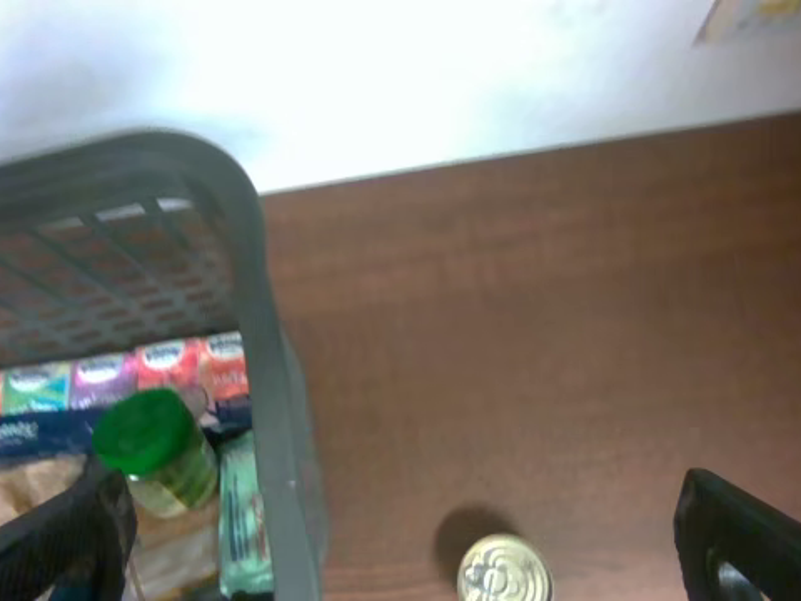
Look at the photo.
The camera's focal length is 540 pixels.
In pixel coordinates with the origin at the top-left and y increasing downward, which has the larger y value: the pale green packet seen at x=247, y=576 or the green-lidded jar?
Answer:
the pale green packet
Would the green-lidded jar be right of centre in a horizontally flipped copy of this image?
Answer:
yes
